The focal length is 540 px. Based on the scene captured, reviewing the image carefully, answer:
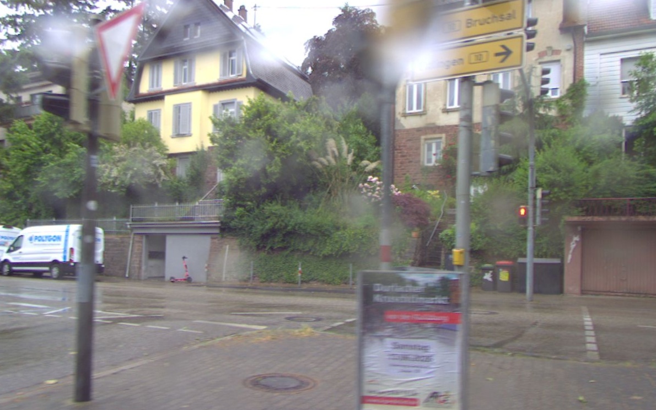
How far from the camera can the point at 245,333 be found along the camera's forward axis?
839cm

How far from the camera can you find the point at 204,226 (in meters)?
25.2

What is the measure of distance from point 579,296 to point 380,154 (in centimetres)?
2124

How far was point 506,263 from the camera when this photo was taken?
19.8m

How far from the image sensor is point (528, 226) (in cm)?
1802

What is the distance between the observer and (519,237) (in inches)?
803

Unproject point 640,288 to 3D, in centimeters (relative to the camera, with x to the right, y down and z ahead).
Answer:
(980, 259, 1853)

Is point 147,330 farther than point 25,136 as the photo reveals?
No

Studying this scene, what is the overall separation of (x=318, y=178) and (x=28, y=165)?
17058 mm

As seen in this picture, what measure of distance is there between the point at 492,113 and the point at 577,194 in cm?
1422

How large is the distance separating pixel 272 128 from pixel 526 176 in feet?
36.6

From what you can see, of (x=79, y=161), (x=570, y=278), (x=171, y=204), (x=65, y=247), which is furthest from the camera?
(x=171, y=204)

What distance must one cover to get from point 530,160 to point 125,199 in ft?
65.0

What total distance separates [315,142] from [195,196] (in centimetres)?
851

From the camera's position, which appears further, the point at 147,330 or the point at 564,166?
the point at 564,166

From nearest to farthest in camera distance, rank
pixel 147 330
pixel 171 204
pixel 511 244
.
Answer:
pixel 147 330, pixel 511 244, pixel 171 204

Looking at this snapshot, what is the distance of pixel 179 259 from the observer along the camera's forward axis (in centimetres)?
2579

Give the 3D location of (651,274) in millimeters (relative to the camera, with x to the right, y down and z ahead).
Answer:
(10055, 2135, 18437)

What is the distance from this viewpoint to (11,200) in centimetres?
3322

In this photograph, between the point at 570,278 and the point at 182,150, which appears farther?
the point at 182,150

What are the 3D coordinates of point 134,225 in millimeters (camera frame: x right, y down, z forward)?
(-9907, 952, 26831)

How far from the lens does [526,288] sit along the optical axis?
705 inches

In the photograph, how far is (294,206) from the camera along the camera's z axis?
915 inches
